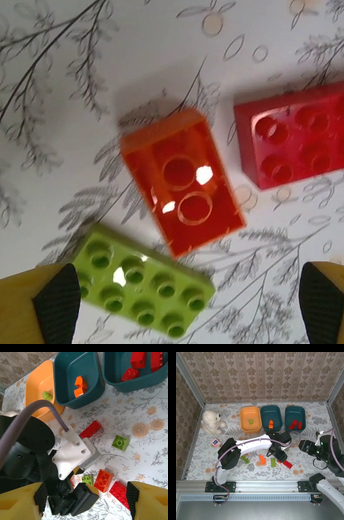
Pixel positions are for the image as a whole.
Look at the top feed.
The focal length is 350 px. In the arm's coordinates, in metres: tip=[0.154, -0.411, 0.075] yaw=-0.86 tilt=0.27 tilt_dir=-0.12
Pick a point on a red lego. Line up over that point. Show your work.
Red lego: pixel (322, 128)
Where the gripper would land: (168, 218)
Offset right in the picture ≈ 0.059 m
Offset up in the picture ≈ 0.031 m
Picture right, in the arm's axes = (cos(yaw), sin(yaw)) = (cos(-0.86), sin(-0.86)) = (0.652, -0.758)
Picture up, in the arm's axes = (-sin(yaw), cos(yaw)) = (0.758, 0.652)
Move = offset right · picture right + offset up · picture up = 0.059 · (0.652, -0.758) + 0.031 · (0.758, 0.652) = (0.062, -0.025) m
New position = tip + move = (0.154, -0.411) + (0.062, -0.025) = (0.216, -0.436) m
Distance to move = √(0.062² + (-0.025)²) = 0.067 m
Lined up before moving (within 0.02 m)? 0.067 ≥ 0.02, so no
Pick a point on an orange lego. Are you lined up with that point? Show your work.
Orange lego: pixel (181, 194)
Where the gripper would land: (168, 218)
Offset right in the picture ≈ 0.005 m
Offset up in the picture ≈ 0.009 m
Picture right, in the arm's axes = (cos(yaw), sin(yaw)) = (cos(-0.86), sin(-0.86)) = (0.652, -0.758)
Picture up, in the arm's axes = (-sin(yaw), cos(yaw)) = (0.758, 0.652)
Move = offset right · picture right + offset up · picture up = 0.005 · (0.652, -0.758) + 0.009 · (0.758, 0.652) = (0.010, 0.002) m
New position = tip + move = (0.154, -0.411) + (0.010, 0.002) = (0.164, -0.409) m
Distance to move = √(0.010² + 0.002²) = 0.010 m
Lined up (within 0.02 m)? 0.010 < 0.02, so yes
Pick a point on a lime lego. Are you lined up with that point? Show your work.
Lime lego: pixel (138, 280)
Where the gripper would land: (168, 218)
Offset right in the picture ≈ -0.012 m
Offset up in the picture ≈ -0.033 m
Picture right, in the arm's axes = (cos(yaw), sin(yaw)) = (cos(-0.86), sin(-0.86)) = (0.652, -0.758)
Picture up, in the arm's axes = (-sin(yaw), cos(yaw)) = (0.758, 0.652)
Move = offset right · picture right + offset up · picture up = -0.012 · (0.652, -0.758) + (-0.033) · (0.758, 0.652) = (-0.033, -0.012) m
New position = tip + move = (0.154, -0.411) + (-0.033, -0.012) = (0.121, -0.423) m
Distance to move = √((-0.033)² + (-0.012)²) = 0.035 m
Lined up (within 0.02 m)? 0.035 ≥ 0.02, so no
